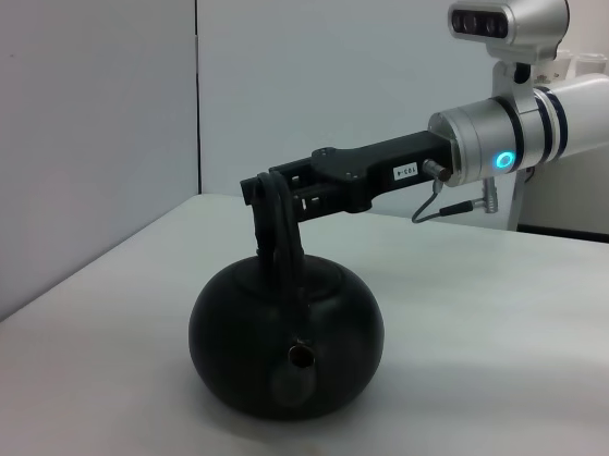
Give me the depth of the spot at column 496, row 255. 717 millimeters
Could you estimate how far the spot at column 122, row 411 is from the camera? 443 millimeters
Of the two, the spot at column 331, row 427 and the spot at column 64, row 211, which one is farther back? the spot at column 64, row 211
What depth does the camera see the spot at column 601, row 272 at? 683 millimeters
Work out how far the spot at column 534, row 238 is from the camera's viewpoint. 765 millimeters
